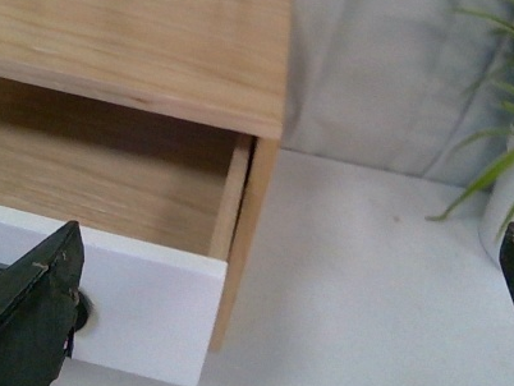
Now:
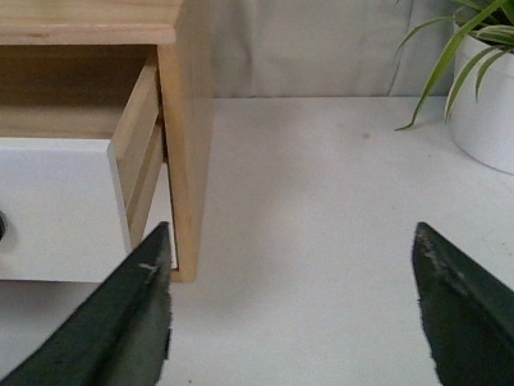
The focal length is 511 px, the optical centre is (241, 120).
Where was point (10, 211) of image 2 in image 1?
[103, 305]
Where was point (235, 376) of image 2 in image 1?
out of view
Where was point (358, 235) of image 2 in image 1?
[382, 331]
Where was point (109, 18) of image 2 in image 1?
[216, 98]
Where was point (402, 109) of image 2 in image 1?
[434, 197]
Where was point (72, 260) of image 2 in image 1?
[147, 359]
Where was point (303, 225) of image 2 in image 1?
[329, 308]
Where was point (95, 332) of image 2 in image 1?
on the gripper
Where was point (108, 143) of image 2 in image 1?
[226, 270]
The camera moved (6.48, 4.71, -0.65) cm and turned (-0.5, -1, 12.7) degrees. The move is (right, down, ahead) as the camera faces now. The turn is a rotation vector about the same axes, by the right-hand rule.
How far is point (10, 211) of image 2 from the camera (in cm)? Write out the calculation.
In image 1: (103, 305)
Lens distortion: small
Corrected for the turn = (103, 305) rotated by (0.5, 1, -12.7) degrees = (156, 324)
Shift in x = 156 − 10 = 146 px
Pixels from centre = 156 − 241 = -85 px
Depth = (focal length × move right − pixels from centre × move ahead) / shift = (511 × 6.48 − (-85) × (-0.65)) / 146 = (3311.28 − 55.25) / 146 = 3256.03 / 146 = 22.3 cm
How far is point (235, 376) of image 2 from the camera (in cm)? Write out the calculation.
In image 1: out of view, so can't triangulate
Estimated depth ≈ 33.6 cm
